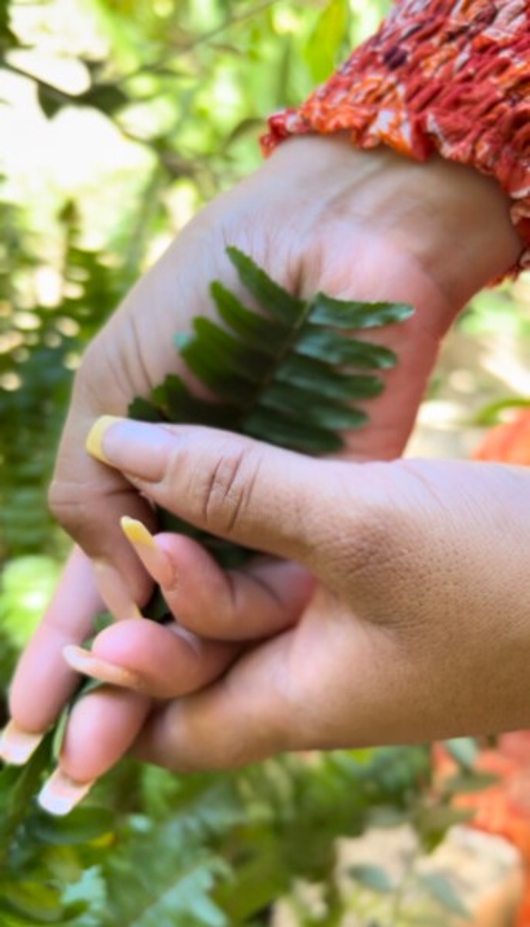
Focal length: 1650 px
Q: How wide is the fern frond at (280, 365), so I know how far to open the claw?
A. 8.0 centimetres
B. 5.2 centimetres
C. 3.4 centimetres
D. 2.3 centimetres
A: B
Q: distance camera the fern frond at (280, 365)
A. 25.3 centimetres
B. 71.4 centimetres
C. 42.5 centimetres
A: C
